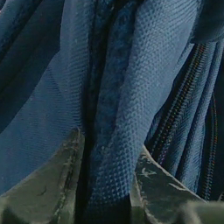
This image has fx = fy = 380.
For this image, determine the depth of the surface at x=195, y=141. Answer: Approx. 15.3 cm.
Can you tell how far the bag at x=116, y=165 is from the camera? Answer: Approx. 8.9 cm.
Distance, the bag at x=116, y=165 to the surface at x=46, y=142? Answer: Approx. 4.1 cm.
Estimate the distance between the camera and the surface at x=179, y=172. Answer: Approx. 14.7 cm.
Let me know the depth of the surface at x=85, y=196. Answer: Approx. 9.5 cm.
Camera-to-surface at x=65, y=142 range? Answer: Approx. 11.7 cm.
